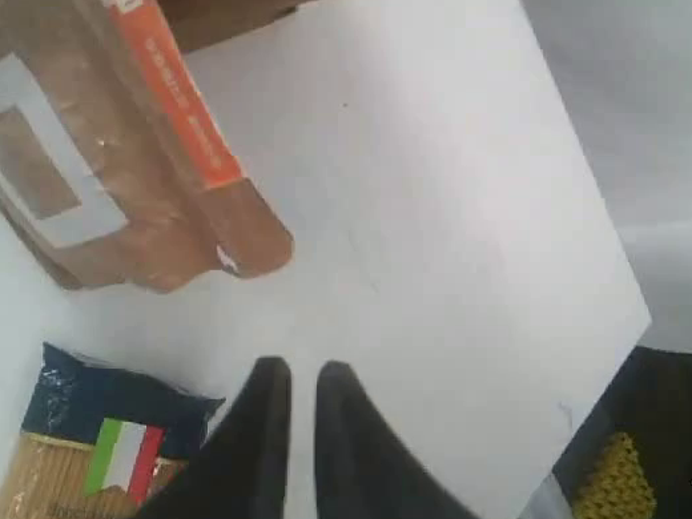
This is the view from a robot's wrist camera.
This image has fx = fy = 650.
The distance from the camera to pixel column 449, row 387 is 48 centimeters.
Pixel column 679, row 225 appears at a camera distance of 69 centimeters.
Ranking pixel column 566, row 410 and pixel column 401, row 297 by depth, the farther comes out as pixel column 566, row 410.
